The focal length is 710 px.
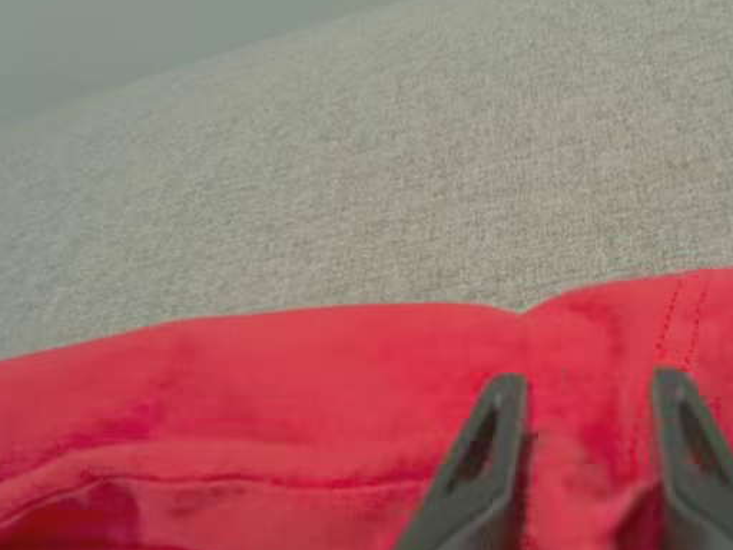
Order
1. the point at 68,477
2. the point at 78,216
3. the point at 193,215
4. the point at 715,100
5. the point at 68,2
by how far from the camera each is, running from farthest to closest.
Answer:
the point at 68,2 → the point at 78,216 → the point at 193,215 → the point at 715,100 → the point at 68,477

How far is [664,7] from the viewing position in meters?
0.231

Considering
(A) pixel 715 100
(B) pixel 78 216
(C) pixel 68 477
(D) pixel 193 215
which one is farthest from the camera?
(B) pixel 78 216

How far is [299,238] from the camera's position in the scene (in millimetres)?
219

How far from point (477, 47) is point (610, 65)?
60mm

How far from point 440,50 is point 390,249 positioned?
111mm

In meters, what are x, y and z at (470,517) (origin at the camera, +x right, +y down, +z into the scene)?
(0.011, 0.026, 0.074)

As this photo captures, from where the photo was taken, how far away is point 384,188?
0.717 feet

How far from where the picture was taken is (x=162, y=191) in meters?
0.278

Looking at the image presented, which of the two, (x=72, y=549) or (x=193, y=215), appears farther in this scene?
(x=193, y=215)

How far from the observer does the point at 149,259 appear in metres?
0.246

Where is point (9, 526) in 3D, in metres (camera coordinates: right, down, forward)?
(-0.067, 0.049, 0.152)

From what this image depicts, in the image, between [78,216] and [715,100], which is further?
[78,216]

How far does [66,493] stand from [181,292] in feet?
0.282

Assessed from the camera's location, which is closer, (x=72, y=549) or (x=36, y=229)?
(x=72, y=549)

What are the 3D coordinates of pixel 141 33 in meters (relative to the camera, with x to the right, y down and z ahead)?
(-0.194, -0.215, 0.727)

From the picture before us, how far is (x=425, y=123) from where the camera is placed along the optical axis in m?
0.236

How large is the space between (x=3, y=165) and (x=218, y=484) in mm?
289

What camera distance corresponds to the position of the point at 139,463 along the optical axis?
14.2 centimetres

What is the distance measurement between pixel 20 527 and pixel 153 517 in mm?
30

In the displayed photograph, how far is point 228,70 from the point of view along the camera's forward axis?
35.8cm

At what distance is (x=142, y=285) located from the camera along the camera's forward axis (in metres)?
0.236

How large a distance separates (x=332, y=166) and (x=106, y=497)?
128 millimetres
